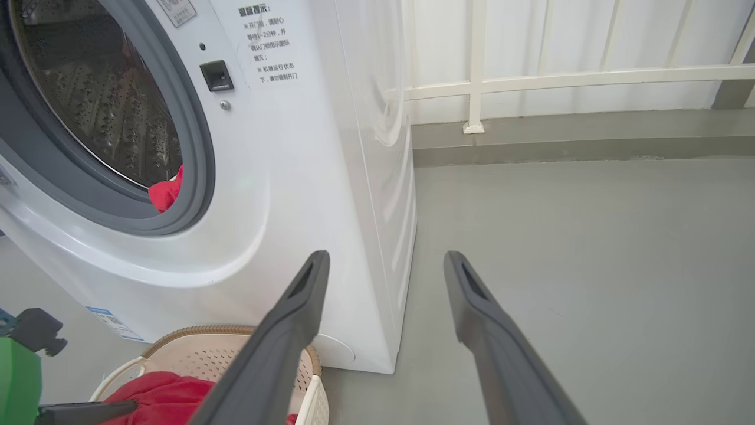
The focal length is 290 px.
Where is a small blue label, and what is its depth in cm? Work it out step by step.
Position in the image: (112, 321)
Edges: (93, 306), (136, 340)
Apparent size = √((136 - 93)² + (340 - 306)²) = 55 px
Actual size ≈ 10.8 cm
Distance = focal length × actual size / apparent size = 290 × 10.8 / 55 = 56.9 cm
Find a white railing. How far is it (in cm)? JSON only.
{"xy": [531, 83], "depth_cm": 97.0}
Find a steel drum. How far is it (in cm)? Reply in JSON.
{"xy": [95, 95], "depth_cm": 50.8}
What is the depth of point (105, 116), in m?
0.526
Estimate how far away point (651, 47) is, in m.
0.851
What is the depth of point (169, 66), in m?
0.230
